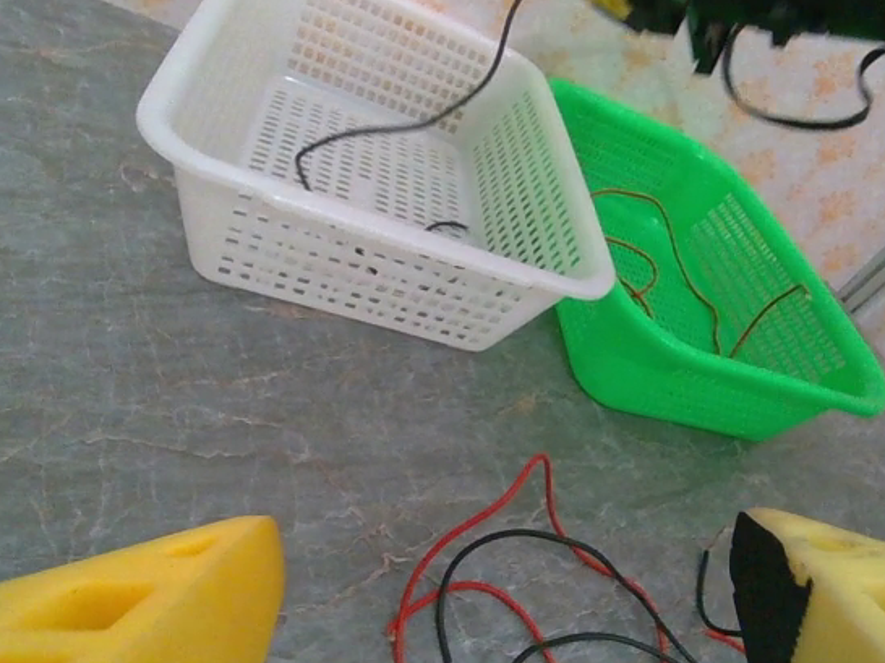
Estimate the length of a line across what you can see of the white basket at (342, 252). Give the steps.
Real size ≈ 26.3 cm
Edges: (159, 67), (611, 286)
Apparent size = √((611 - 159)² + (286 - 67)²) = 502 px
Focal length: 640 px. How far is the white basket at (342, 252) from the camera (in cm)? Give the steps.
Distance = focal length · real size / apparent size = 640 · 26.3 / 502 = 33.5 cm
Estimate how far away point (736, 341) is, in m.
0.598
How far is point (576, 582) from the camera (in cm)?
34.7
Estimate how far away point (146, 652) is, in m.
0.062
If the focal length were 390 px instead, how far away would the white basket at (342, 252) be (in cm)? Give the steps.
Distance = focal length · real size / apparent size = 390 · 26.3 / 502 = 20.4 cm
